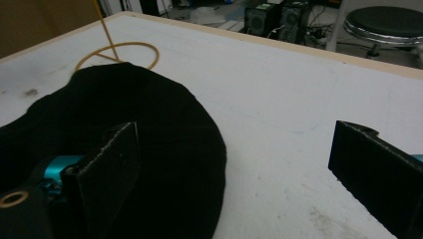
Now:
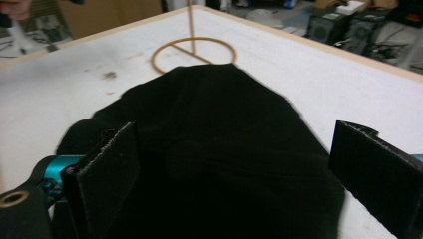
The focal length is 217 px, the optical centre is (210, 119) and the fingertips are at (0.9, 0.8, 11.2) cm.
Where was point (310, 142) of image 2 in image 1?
[201, 117]
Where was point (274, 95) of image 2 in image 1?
[171, 83]
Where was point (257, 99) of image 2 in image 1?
[153, 90]
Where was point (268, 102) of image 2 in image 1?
[164, 89]
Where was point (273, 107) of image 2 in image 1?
[169, 93]
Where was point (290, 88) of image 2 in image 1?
[209, 77]
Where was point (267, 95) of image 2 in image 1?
[163, 84]
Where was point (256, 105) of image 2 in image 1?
[151, 95]
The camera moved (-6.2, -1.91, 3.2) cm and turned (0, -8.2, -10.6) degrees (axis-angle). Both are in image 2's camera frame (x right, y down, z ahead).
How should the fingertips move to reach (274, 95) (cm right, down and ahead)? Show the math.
Same point in image 1: (171, 83)
Lens distortion: small
Without the rotation = (171, 83) rotated by (0, 8.2, 10.6) degrees = (209, 80)
Parallax in x = 209 - 274 = -65 px
Pixels from centre = 209 - 210 = -1 px
Depth = (focal length * move right - pixels from centre * move ahead) / parallax = (217 * (-6.2) - (-1) * 3.2) / (-65) = (-1345.4 - (-3.2)) / (-65) = -1342.2 / (-65) = 20.6 cm
Right of the camera = (x - centre x) * depth / focal length = (274 - 210) * 20.6 / 217 = 6.1 cm
Down from the camera = (y - centre y) * depth / focal length = (95 - 119) * 20.6 / 217 = -2.3 cm
Offset = (right, down, depth) - fingertips = (6.1, -2.3, 20.6) - (0.9, 0.8, 11.2) = (5.2, -3.1, 9.4) cm
Between the fingers? no
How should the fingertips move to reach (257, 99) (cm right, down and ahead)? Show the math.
Same point in image 1: (153, 90)
Lens distortion: small
Without the rotation = (153, 90) rotated by (0, 8.2, 10.6) degrees = (191, 84)
Parallax in x = 191 - 257 = -66 px
Pixels from centre = 191 - 210 = -19 px
Depth = (focal length * move right - pixels from centre * move ahead) / parallax = (217 * (-6.2) - (-19) * 3.2) / (-66) = (-1345.4 - (-60.8)) / (-66) = -1284.6 / (-66) = 19.5 cm
Right of the camera = (x - centre x) * depth / focal length = (257 - 210) * 19.5 / 217 = 4.2 cm
Down from the camera = (y - centre y) * depth / focal length = (99 - 119) * 19.5 / 217 = -1.8 cm
Offset = (right, down, depth) - fingertips = (4.2, -1.8, 19.5) - (0.9, 0.8, 11.2) = (3.3, -2.6, 8.3) cm
Between the fingers? no
